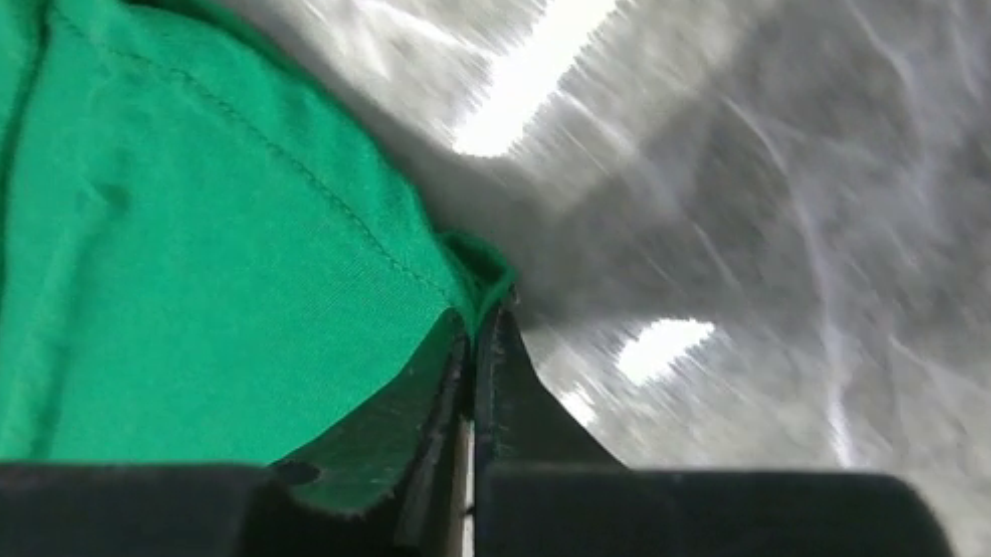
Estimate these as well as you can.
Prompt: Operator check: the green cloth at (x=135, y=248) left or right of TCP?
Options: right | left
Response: left

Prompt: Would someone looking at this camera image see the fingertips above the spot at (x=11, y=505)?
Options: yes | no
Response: yes

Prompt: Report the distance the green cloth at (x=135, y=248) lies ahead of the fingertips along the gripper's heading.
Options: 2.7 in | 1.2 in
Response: 1.2 in

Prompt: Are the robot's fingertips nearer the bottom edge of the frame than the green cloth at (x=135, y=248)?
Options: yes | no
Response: yes

